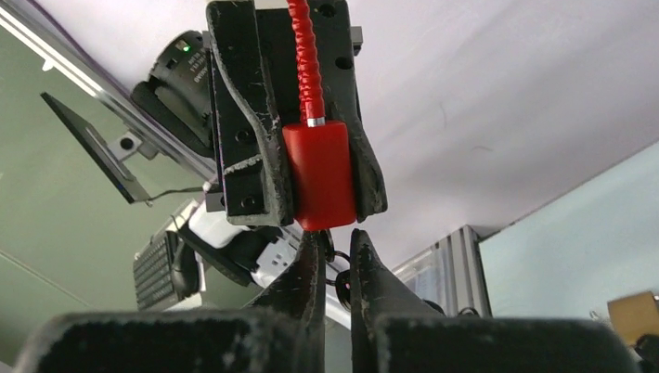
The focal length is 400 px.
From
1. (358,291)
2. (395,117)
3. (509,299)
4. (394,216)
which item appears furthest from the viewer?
(394,216)

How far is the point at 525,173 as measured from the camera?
2.257 ft

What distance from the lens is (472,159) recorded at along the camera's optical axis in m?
0.69

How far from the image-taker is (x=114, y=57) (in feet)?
2.35

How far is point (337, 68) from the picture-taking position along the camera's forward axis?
6.57 inches

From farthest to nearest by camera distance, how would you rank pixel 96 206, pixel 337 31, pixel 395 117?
pixel 96 206
pixel 395 117
pixel 337 31

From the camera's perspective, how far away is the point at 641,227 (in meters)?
0.48

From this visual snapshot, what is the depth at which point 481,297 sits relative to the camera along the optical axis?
23.98 inches

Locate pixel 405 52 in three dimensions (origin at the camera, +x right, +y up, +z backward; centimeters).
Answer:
(11.8, 20.9, -62.0)

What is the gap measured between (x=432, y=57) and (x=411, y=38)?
4.4 cm

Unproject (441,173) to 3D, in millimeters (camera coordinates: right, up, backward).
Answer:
(204, 24, -722)

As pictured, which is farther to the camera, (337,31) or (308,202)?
(337,31)

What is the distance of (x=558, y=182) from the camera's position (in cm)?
68.3

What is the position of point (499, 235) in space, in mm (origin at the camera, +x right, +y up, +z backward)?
(294, -84, -677)

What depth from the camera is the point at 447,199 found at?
0.75m

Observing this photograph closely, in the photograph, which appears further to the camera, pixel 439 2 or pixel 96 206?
pixel 96 206

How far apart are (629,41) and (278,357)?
2.320 ft

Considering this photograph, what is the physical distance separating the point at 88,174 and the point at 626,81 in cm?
108.8

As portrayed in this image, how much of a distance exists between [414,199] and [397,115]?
0.573 feet

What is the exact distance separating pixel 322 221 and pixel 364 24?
0.56 m

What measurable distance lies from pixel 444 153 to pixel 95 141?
0.58m

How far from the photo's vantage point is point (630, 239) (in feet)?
1.58

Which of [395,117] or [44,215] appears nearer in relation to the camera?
[395,117]
